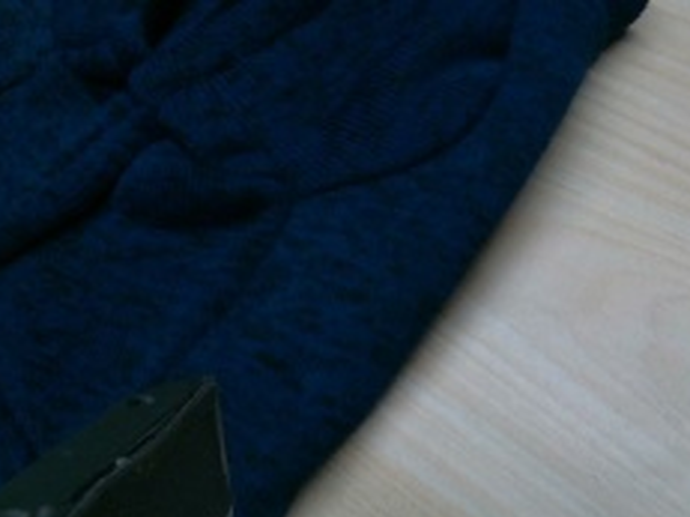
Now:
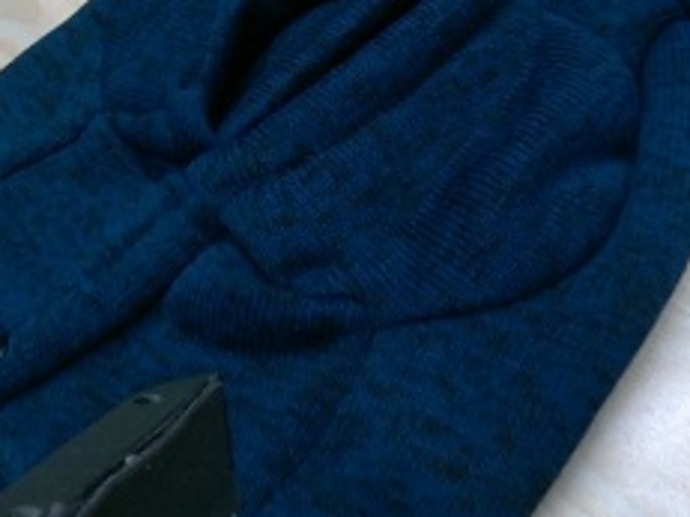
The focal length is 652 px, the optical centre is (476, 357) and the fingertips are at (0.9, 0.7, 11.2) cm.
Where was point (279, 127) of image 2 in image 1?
[206, 37]
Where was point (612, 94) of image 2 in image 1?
[488, 5]
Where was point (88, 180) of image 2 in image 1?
[42, 107]
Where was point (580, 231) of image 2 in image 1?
[461, 109]
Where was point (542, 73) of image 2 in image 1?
out of view
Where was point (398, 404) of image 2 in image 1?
[311, 253]
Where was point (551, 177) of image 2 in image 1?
[436, 70]
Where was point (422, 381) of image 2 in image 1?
[331, 233]
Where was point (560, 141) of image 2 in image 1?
[442, 40]
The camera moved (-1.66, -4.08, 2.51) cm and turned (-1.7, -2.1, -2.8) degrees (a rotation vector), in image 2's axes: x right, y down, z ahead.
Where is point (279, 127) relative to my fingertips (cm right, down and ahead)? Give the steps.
Same point in image 1: (206, 37)
Lens distortion: small
Without the rotation = (206, 37) rotated by (1.7, 2.1, 2.8) degrees = (246, 5)
Disparity in y = 5 − 127 = -122 px
Pixels from centre = 5 − 357 = -352 px
Depth = (focal length × move down − pixels from centre × move ahead) / disparity = (652 × (-4.08) − (-352) × 2.51) / (-122) = (-2660.16 − (-883.52)) / (-122) = -1776.64 / (-122) = 14.6 cm
Right of the camera = (x − centre x) × depth / focal length = (279 − 476) × 14.6 / 652 = -4.4 cm
Down from the camera = (y − centre y) × depth / focal length = (127 − 357) × 14.6 / 652 = -5.2 cm
From the fingertips = (right, down, depth) − fingertips = (-4.4, -5.2, 14.6) − (0.9, 0.7, 11.2) = (-5.3, -5.9, 3.4) cm
Is that point where the fingertips would close? no
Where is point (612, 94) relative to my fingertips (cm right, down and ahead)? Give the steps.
Same point in image 1: (488, 5)
Lens distortion: small
Without the rotation = (488, 5) rotated by (1.7, 2.1, 2.8) degrees = (530, -19)
Disparity in y = -19 − 94 = -113 px
Pixels from centre = -19 − 357 = -376 px
Depth = (focal length × move down − pixels from centre × move ahead) / disparity = (652 × (-4.08) − (-376) × 2.51) / (-113) = (-2660.16 − (-943.76)) / (-113) = -1716.4 / (-113) = 15.2 cm
Right of the camera = (x − centre x) × depth / focal length = (612 − 476) × 15.2 / 652 = 3.2 cm
Down from the camera = (y − centre y) × depth / focal length = (94 − 357) × 15.2 / 652 = -6.1 cm
From the fingertips = (right, down, depth) − fingertips = (3.2, -6.1, 15.2) − (0.9, 0.7, 11.2) = (2.3, -6.8, 4.0) cm
Is that point where the fingertips would close? no
